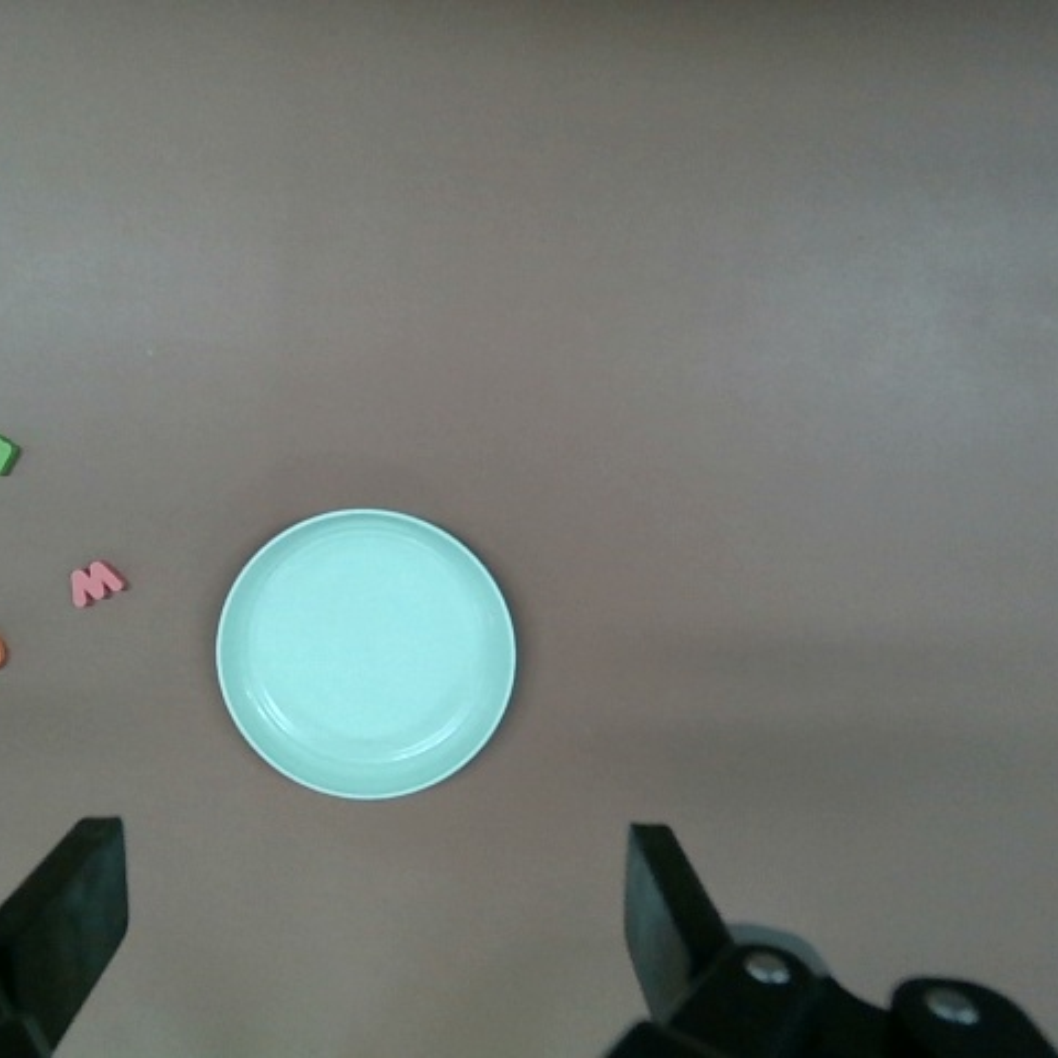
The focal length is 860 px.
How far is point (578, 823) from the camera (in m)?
0.60
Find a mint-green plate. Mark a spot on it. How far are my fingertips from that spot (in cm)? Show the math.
Where the fingertips would meet: pixel (383, 842), depth ≈ 16.4 cm
Mint-green plate: pixel (369, 651), depth ≈ 58.4 cm
Forward = object depth − fingertip depth = 58.4 − 16.4 = 42.0 cm
Right of the fingertips ≈ -3.7 cm
Down from the fingertips ≈ 2.1 cm
Total distance = √(forward² + right² + down²) = √(42.0² + (-3.7)² + 2.1²) = 42.2 cm
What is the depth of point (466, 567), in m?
0.56
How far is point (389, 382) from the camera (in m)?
0.56
